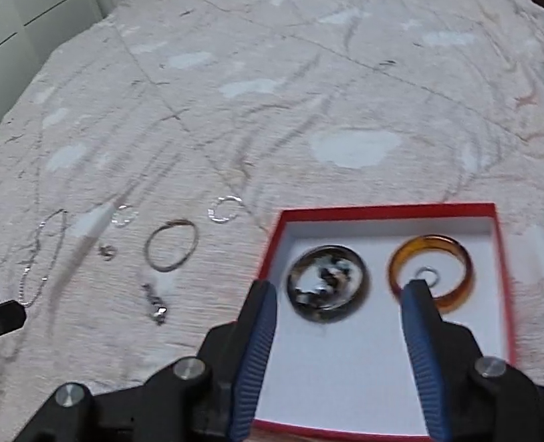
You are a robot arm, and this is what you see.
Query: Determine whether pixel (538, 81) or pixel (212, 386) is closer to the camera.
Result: pixel (212, 386)
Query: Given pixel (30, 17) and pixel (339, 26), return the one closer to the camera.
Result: pixel (339, 26)
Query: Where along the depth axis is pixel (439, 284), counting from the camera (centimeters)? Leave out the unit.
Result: 32.6
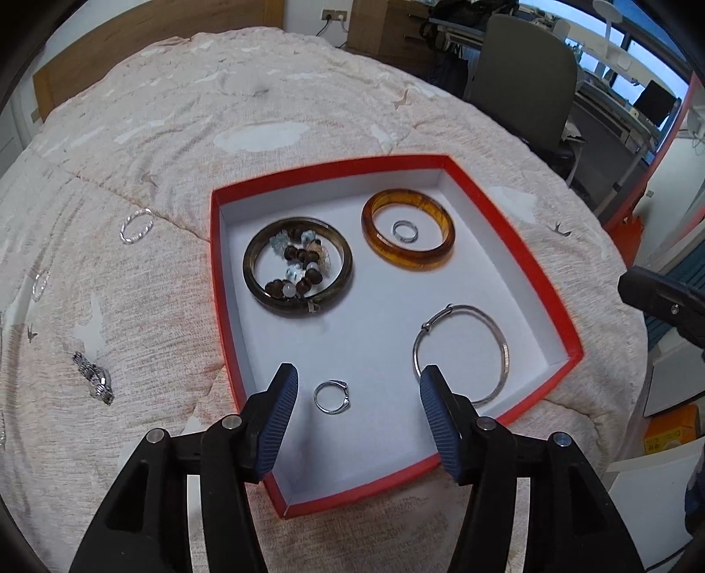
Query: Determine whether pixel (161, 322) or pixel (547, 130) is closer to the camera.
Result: pixel (161, 322)
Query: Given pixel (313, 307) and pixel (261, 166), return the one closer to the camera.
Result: pixel (313, 307)
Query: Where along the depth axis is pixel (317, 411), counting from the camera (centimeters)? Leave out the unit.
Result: 14.1
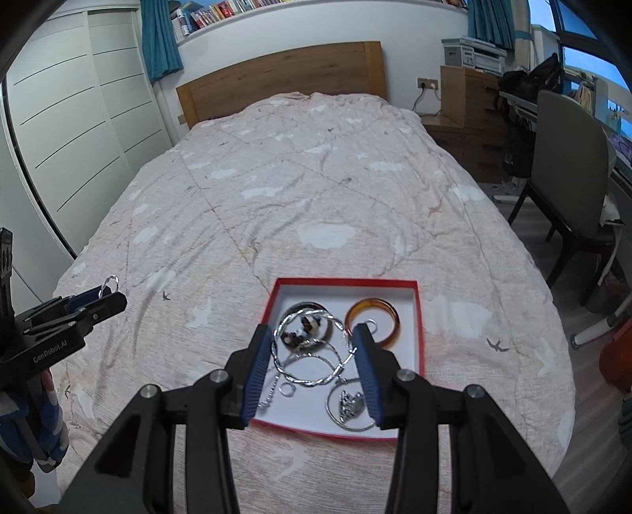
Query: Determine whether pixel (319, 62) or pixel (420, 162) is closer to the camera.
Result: pixel (420, 162)
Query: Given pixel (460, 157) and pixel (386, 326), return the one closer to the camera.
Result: pixel (386, 326)
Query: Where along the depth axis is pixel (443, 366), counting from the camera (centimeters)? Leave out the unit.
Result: 24.6
